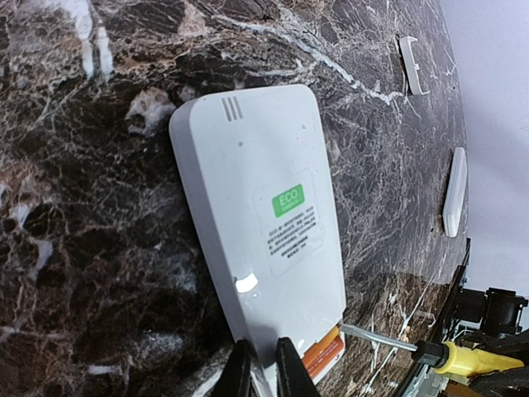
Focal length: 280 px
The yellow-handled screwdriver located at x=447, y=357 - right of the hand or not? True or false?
true

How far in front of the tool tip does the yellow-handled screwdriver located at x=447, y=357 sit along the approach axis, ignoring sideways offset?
6 millimetres

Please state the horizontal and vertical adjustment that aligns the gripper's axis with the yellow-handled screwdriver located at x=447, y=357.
99 millimetres right, then 36 millimetres down

